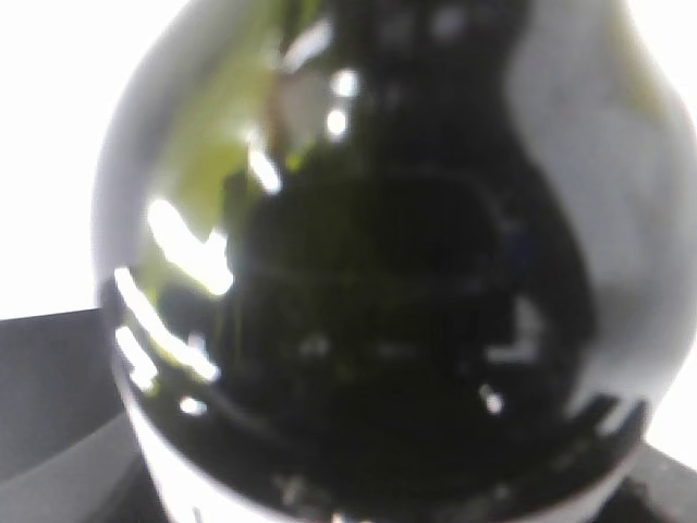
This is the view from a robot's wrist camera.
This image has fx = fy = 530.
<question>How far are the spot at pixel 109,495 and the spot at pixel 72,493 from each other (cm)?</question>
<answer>~0.5 centimeters</answer>
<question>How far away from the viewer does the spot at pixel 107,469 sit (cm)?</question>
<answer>7.2 centimeters or so.</answer>
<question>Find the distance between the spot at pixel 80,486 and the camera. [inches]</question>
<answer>Close to 2.7 inches.</answer>
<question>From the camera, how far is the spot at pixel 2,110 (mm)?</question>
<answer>It's about 372 millimeters away.</answer>
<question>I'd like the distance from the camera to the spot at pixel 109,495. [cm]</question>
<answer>Around 6.6 centimeters.</answer>
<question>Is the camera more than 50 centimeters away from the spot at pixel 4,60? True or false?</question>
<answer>false</answer>
